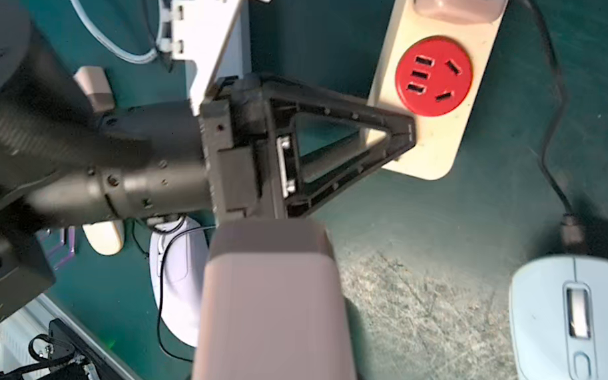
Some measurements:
**Question:** How far from the camera would you say the red socket at [434, 77] is?
1) 45 centimetres
2) 31 centimetres
3) 21 centimetres
**Answer:** 3

**Question:** What distance separates the power strip at [445, 142] from the camera?
1) 14 centimetres
2) 23 centimetres
3) 9 centimetres
4) 37 centimetres
**Answer:** 2

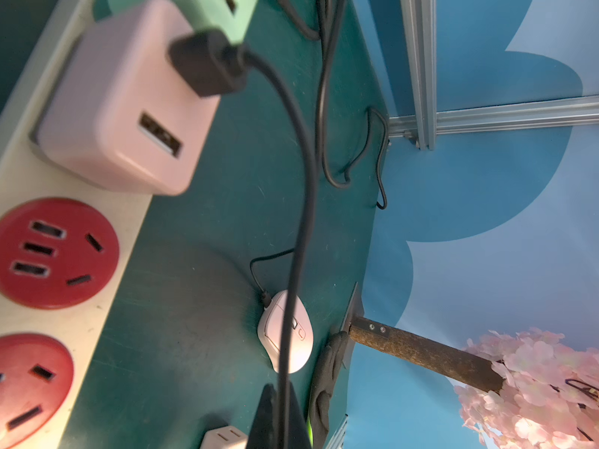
**Question:** How far from the camera would you say the charger at [117, 109] is? A rough figure will do.
**Answer:** 6 centimetres

**Question:** What distance separates the strip at [19, 310] from the camera?
1) 1 centimetre
2) 2 centimetres
3) 7 centimetres
4) 4 centimetres
**Answer:** 3

